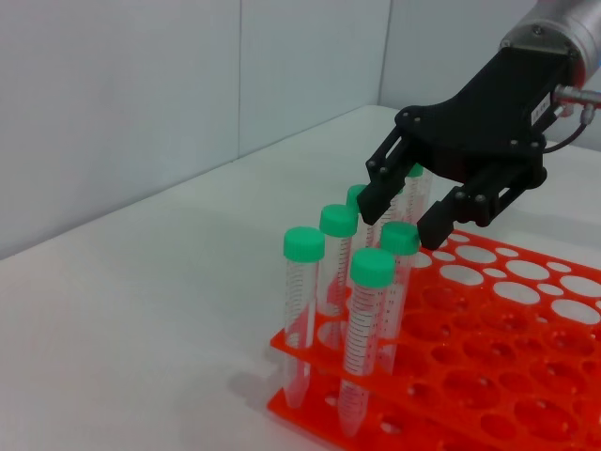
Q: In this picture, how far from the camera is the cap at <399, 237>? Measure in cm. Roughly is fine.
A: 30 cm
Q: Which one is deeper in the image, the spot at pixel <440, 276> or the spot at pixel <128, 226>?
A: the spot at pixel <128, 226>
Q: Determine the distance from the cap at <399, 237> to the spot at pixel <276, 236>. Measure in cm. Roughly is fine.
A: 25 cm
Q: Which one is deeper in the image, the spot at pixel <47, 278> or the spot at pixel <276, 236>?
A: the spot at pixel <276, 236>
